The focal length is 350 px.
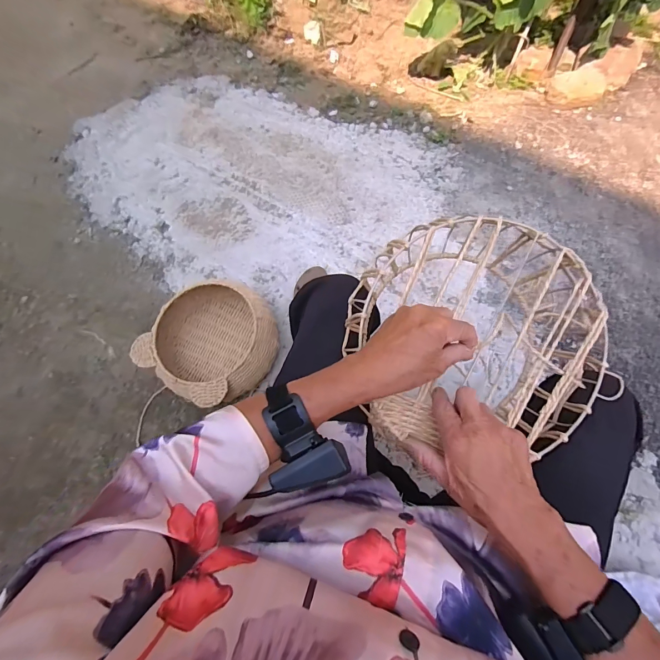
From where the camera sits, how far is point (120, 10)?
161.0 centimetres

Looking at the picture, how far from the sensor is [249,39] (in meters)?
1.501

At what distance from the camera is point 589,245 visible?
3.609 feet

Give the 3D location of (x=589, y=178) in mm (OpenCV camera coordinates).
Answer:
(898, -523, 1228)

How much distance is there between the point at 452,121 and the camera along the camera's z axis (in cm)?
131.3

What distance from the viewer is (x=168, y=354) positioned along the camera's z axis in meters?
0.941

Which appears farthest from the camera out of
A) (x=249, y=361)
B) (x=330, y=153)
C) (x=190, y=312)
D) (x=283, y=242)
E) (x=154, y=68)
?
(x=154, y=68)

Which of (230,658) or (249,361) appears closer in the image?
(230,658)

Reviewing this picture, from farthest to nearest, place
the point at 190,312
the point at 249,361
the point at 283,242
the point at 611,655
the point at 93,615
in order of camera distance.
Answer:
1. the point at 283,242
2. the point at 190,312
3. the point at 249,361
4. the point at 611,655
5. the point at 93,615

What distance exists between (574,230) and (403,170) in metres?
0.581

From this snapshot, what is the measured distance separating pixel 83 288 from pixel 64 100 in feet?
2.755

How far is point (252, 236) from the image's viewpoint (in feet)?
3.616

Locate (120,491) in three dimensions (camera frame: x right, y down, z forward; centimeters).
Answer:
(-15.7, 12.1, 26.6)

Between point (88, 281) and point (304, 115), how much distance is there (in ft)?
3.111

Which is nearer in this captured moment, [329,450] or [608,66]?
[329,450]

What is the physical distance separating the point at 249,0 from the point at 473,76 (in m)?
0.986

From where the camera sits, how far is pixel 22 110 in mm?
1287

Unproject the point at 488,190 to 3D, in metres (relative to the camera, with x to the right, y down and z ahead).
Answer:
(0.531, -0.468, 1.193)

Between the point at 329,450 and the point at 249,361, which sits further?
the point at 249,361

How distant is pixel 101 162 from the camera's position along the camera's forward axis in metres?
1.198

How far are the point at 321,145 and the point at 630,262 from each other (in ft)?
3.497

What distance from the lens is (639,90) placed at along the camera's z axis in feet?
4.513

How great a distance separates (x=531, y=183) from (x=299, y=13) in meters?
1.300
